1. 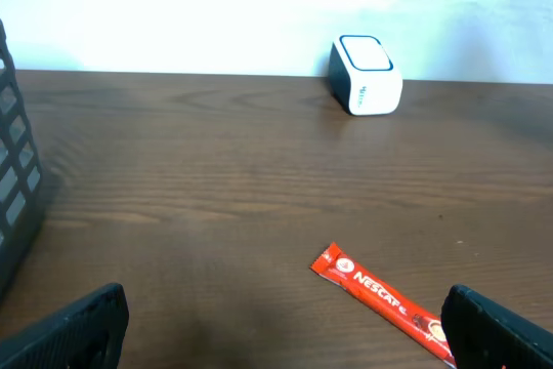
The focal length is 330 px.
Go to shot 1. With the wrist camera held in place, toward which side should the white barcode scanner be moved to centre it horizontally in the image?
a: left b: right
a
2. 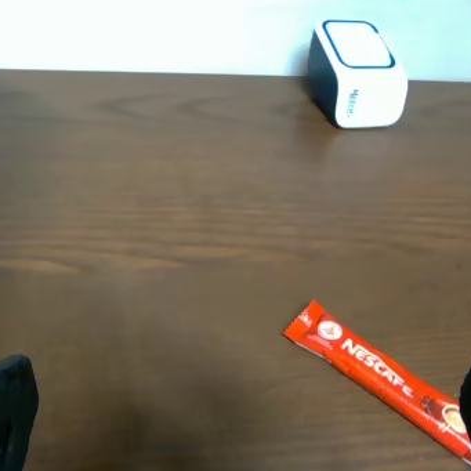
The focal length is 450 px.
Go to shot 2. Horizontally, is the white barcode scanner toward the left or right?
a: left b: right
b
